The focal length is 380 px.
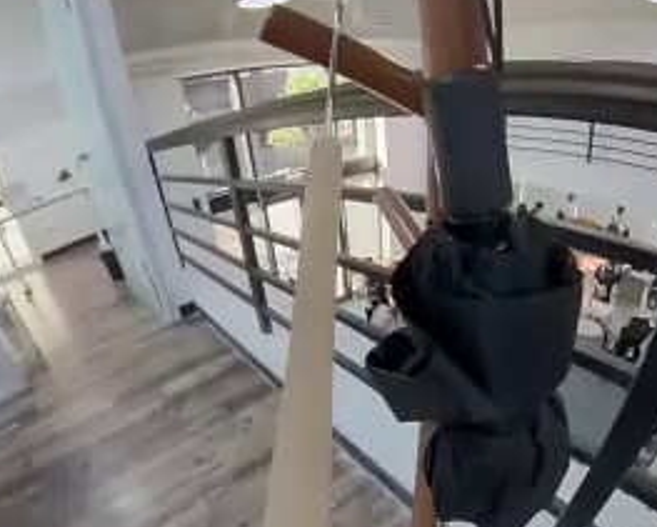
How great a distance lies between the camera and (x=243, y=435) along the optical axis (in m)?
1.248

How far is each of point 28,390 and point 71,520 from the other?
1.100m

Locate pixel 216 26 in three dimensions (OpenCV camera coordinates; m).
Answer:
(-1.461, -3.362, 4.990)

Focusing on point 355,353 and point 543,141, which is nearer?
point 355,353

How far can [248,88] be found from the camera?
6.181 m

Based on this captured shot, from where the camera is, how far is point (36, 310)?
8.914 feet

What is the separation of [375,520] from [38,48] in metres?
5.559

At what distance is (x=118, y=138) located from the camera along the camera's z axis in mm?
1824

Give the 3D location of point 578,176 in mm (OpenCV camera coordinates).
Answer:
(4069, -1599, 5865)

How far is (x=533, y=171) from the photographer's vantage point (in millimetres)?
6509

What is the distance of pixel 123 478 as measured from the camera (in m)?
1.068

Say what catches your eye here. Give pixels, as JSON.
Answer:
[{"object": "folded black umbrella", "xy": [483, 353]}, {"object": "thin wire hook", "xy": [333, 53]}, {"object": "wooden clothes hanger", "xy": [298, 455]}]

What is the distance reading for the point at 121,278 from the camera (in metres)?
3.073

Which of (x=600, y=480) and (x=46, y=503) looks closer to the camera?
(x=600, y=480)

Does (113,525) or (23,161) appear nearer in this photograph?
(113,525)

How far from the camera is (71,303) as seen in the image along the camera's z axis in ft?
9.008

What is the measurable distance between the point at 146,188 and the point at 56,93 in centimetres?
347.7

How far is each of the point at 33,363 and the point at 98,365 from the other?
0.565 m
